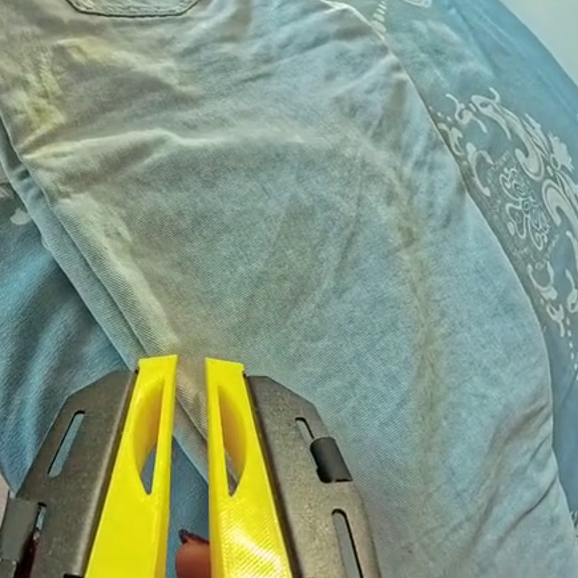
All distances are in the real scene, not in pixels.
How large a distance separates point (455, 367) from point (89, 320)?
314 millimetres

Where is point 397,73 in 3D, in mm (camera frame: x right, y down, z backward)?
(138, -254, -410)

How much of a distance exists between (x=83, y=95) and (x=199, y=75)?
11.0 cm

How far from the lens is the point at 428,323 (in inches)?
12.99

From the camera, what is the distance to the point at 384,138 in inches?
14.73

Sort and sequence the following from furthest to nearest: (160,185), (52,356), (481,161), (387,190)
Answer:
(481,161) > (387,190) > (160,185) > (52,356)

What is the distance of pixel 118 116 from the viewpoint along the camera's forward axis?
0.284m

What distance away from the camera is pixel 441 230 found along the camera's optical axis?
0.371m

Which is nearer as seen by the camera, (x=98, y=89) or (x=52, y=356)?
(x=52, y=356)

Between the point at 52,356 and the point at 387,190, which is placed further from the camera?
the point at 387,190

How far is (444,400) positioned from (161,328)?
25.1 cm

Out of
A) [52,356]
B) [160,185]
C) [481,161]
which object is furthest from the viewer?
[481,161]

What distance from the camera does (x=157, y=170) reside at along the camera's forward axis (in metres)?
0.277

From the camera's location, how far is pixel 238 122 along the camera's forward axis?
31.9 cm

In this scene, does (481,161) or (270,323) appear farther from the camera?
(481,161)

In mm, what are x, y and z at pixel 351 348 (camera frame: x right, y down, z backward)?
(50, 46, -296)

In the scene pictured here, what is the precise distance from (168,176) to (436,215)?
260mm

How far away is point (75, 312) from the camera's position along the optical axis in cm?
23.1

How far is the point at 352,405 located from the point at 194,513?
0.146 m

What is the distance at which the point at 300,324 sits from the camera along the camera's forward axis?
11.27 inches

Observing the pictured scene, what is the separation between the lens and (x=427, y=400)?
310mm

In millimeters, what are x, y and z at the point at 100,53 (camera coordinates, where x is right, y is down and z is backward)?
(-163, -241, -300)

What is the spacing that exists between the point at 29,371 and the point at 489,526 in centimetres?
43.9
